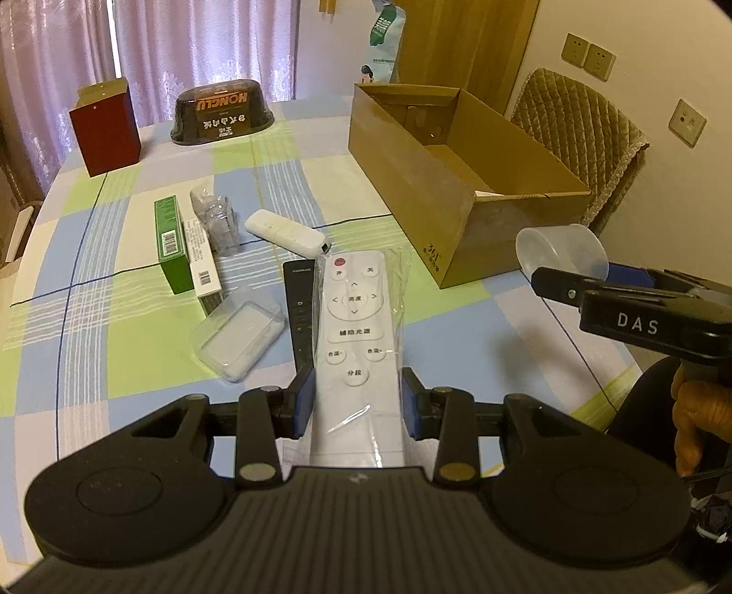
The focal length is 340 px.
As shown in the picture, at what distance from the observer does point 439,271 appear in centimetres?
38.1

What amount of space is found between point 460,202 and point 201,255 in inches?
10.63

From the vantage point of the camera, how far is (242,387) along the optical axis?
29.0 cm

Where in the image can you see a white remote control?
(356, 329)

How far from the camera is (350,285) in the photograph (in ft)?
0.60

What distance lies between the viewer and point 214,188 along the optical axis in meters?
0.47

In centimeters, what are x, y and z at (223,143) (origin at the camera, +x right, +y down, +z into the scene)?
(-25.0, -27.4, 55.2)

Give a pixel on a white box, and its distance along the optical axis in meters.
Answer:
[201,263], 0.328 meters

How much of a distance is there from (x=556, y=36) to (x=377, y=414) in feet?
3.62

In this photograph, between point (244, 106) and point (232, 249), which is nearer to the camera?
point (232, 249)

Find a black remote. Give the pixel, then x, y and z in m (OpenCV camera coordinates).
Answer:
(300, 311), at (-0.057, 0.019, 0.332)

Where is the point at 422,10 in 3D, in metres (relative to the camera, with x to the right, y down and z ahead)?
(0.154, -0.683, 0.608)

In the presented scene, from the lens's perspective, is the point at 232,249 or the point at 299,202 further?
the point at 299,202

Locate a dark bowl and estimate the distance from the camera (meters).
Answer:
(222, 112), 0.530 meters

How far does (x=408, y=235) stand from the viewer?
17.15 inches

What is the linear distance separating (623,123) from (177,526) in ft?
3.10

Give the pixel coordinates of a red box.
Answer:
[105, 128]

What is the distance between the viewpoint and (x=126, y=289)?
1.110 ft

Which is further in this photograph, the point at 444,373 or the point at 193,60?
the point at 193,60

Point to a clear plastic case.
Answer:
(238, 336)

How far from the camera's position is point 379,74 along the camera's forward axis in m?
0.57

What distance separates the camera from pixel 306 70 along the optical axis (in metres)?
1.20

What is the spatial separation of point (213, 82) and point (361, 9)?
879 mm
